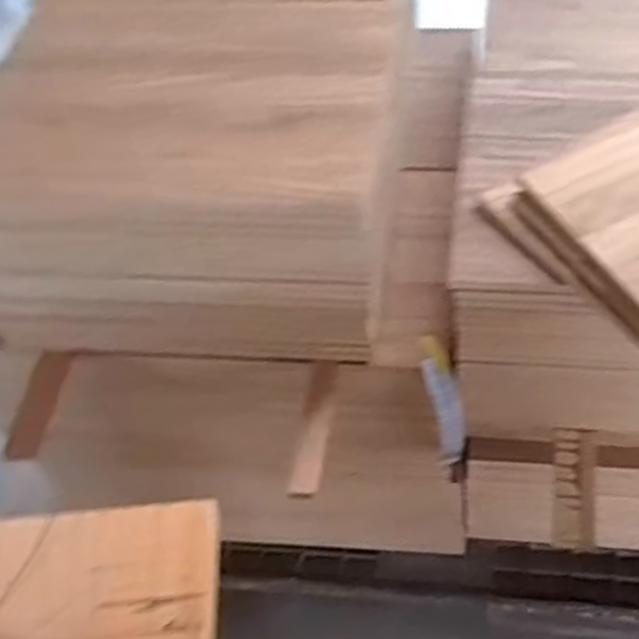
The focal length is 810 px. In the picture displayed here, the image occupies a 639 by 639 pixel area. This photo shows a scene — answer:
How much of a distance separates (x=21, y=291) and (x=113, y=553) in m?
0.351

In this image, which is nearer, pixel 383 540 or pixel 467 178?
pixel 467 178

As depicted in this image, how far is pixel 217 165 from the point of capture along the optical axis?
79.7 cm

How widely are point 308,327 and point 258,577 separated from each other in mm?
568

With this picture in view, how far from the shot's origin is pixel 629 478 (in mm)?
1155

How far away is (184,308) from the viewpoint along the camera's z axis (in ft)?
2.903

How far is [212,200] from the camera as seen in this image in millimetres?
787

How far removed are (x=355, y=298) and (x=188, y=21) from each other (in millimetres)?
360

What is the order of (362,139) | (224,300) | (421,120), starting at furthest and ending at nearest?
(421,120), (224,300), (362,139)

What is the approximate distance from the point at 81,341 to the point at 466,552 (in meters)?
0.656

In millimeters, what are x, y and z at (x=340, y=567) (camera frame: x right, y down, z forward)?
(34, 399, 1261)

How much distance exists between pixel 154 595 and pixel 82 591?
0.174 feet

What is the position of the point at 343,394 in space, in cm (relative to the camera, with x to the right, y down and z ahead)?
(2.9, 8.5, 88.9)

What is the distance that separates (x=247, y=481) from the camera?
1.237 m

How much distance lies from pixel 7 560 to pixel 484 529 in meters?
0.786

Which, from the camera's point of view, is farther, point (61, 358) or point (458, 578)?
point (458, 578)

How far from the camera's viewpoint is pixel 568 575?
1.199 m

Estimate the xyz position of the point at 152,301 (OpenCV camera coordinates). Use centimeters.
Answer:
(-16.7, -1.2, 87.6)

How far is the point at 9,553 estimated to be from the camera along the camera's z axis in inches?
24.93

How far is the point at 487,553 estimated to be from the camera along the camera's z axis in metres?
1.224

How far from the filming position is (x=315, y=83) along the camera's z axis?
0.883 m

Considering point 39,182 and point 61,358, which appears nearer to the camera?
point 39,182

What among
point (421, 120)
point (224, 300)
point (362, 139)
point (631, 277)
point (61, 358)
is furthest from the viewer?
point (421, 120)
